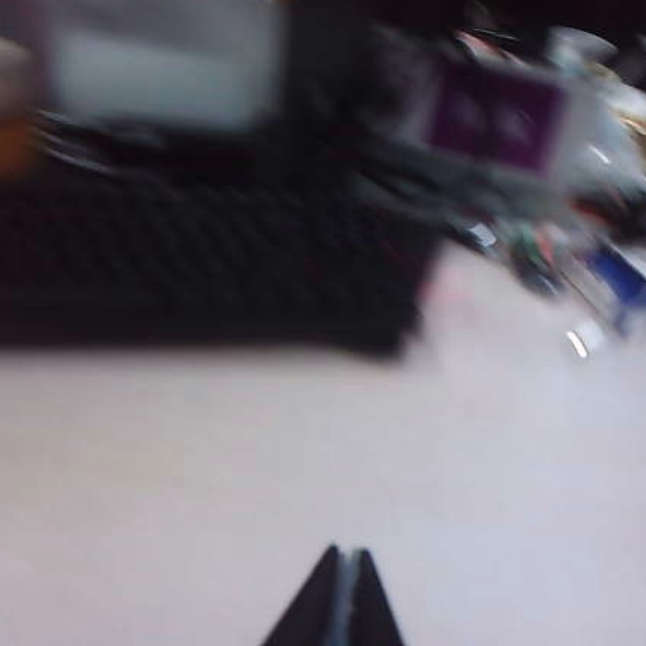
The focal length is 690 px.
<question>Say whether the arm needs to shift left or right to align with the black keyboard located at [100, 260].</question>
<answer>left</answer>
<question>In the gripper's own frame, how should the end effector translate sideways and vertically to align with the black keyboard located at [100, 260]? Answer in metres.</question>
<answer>left 0.189 and down 0.116</answer>
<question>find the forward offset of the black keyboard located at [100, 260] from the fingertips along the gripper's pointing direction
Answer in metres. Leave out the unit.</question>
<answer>0.316</answer>
